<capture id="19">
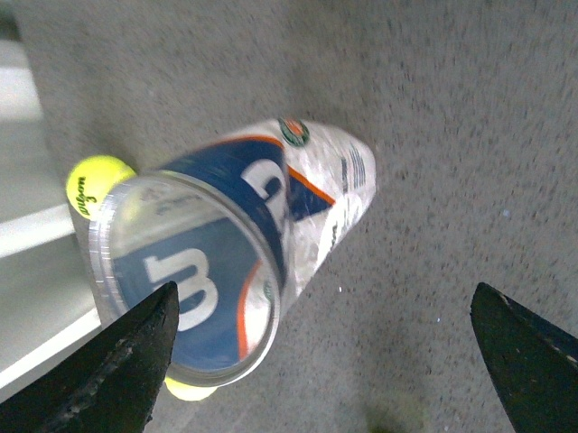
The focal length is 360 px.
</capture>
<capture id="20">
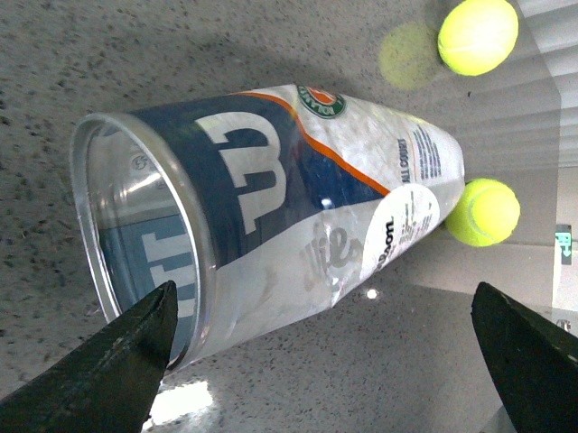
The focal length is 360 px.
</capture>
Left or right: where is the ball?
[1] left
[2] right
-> [2]
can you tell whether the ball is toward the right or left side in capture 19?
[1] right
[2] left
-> [2]
